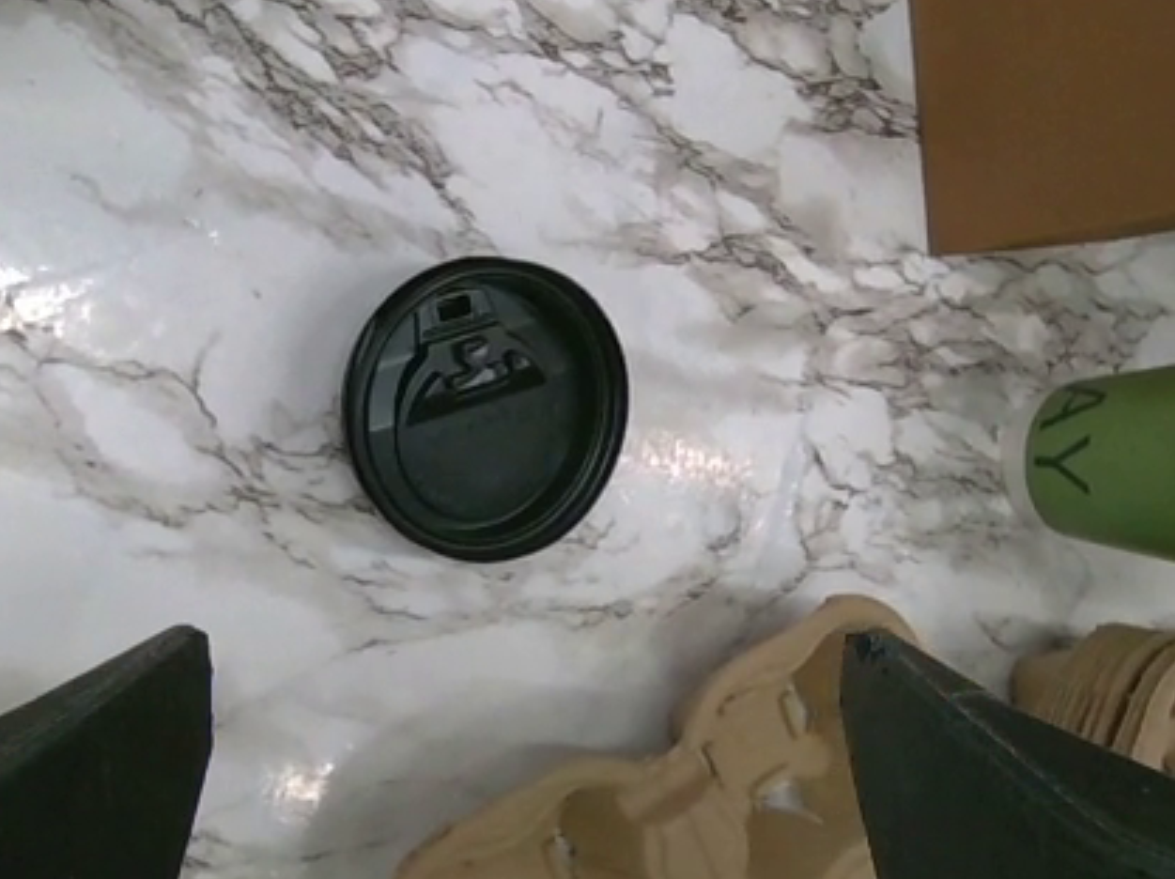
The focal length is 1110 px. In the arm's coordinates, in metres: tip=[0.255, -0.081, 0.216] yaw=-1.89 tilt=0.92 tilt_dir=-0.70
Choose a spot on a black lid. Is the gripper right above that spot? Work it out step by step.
Black lid: pixel (488, 378)
Where the gripper would land: (252, 550)
Error right in the image ≈ 0.067 m
Error up in the image ≈ 0.052 m
Image right, in the arm's axes = (cos(yaw), sin(yaw)) = (cos(-1.89), sin(-1.89)) = (-0.314, -0.949)
Image up, in the arm's axes = (-sin(yaw), cos(yaw)) = (0.949, -0.314)
Move = error right × image right + error up × image up = 0.067 × (-0.314, -0.949) + 0.052 × (0.949, -0.314) = (0.028, -0.080) m
New position = tip + move = (0.255, -0.081) + (0.028, -0.080) = (0.283, -0.161) m
Length of the move = √(0.028² + (-0.080)²) = 0.085 m
Lined up (within 0.02 m)? 0.085 ≥ 0.02, so no
